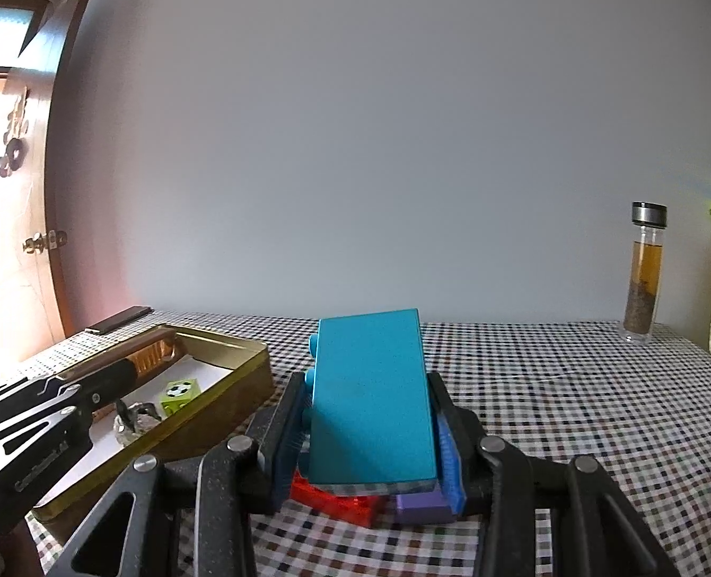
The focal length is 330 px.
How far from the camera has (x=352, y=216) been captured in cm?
51.7

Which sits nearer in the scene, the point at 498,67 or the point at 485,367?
the point at 485,367

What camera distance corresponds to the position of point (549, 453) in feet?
0.67

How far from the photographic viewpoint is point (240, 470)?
0.07m

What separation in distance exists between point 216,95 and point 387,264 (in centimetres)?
47.9

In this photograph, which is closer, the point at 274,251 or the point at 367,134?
the point at 367,134

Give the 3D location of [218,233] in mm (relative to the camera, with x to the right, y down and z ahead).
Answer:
(-266, -107, 586)

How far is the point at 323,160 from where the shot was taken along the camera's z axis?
50.6cm

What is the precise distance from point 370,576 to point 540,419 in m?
0.21

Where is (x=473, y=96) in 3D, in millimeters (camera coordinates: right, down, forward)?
(183, -304, 424)

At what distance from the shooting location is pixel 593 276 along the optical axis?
0.44m

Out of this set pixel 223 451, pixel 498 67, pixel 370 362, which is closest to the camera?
pixel 223 451

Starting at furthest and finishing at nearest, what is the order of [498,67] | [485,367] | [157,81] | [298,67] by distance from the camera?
[157,81] > [298,67] > [498,67] > [485,367]

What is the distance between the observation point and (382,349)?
0.11 meters

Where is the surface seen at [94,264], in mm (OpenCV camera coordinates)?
(-758, -76, 716)

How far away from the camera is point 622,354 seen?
33.4cm

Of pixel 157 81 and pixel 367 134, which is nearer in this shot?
pixel 367 134

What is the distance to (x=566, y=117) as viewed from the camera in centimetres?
39.1

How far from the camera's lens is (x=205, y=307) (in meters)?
0.63

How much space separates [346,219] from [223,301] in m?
0.30

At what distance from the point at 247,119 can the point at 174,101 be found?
0.22m

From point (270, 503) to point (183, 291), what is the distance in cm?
68.0

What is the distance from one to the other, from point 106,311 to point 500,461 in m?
1.02
